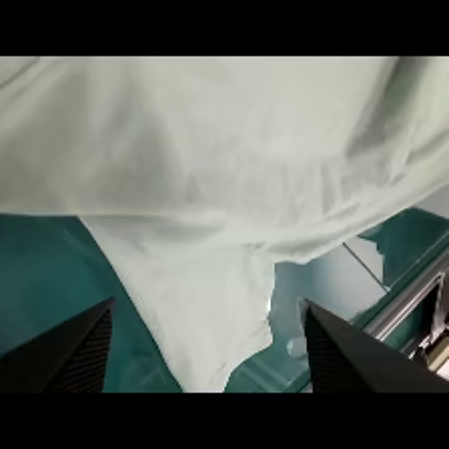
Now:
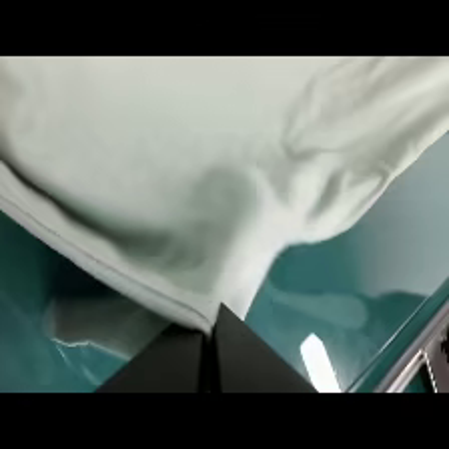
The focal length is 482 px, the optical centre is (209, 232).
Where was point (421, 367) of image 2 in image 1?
[435, 287]
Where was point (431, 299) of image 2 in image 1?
out of view
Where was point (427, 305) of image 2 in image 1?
out of view
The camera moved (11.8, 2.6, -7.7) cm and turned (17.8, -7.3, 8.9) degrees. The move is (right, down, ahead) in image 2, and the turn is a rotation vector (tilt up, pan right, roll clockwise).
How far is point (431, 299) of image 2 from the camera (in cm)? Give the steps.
Same point in image 1: out of view, so can't triangulate
Depth by eye ≈ 63.0 cm
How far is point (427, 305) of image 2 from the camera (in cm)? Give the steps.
Same point in image 1: out of view, so can't triangulate
Depth by eye ≈ 62.6 cm
